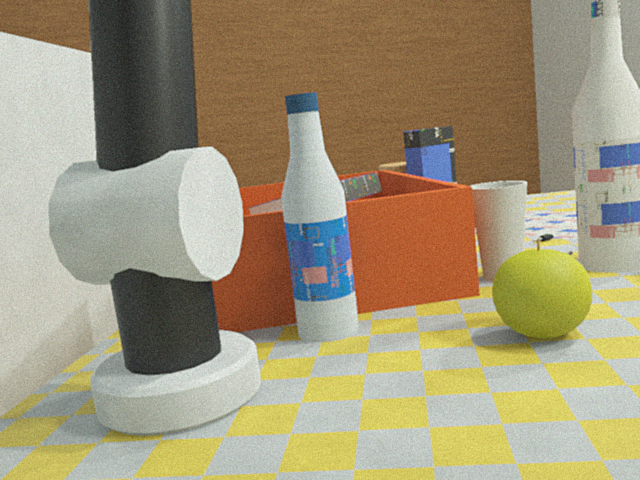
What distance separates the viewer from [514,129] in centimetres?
401.5

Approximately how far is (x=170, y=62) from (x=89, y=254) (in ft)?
0.487

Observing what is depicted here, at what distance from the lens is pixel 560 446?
0.348 metres

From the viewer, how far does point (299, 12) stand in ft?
10.805

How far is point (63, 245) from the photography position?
1.396 feet

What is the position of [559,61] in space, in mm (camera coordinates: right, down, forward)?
(1531, -1141, 3832)

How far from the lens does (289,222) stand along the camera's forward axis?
0.560 meters

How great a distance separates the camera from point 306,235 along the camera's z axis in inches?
21.69

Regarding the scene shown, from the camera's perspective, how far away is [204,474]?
36.3 cm

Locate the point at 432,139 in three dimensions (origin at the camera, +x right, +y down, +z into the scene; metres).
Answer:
(0.193, -0.173, 1.030)

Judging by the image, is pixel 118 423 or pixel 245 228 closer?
pixel 118 423

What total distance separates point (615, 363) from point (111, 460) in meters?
0.366

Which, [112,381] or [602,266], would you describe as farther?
[602,266]

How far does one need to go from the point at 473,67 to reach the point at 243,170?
1666 mm

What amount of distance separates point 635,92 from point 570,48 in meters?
3.473

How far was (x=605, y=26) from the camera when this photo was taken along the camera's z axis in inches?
25.85

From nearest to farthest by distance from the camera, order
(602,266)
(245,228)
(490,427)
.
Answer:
(490,427) → (245,228) → (602,266)
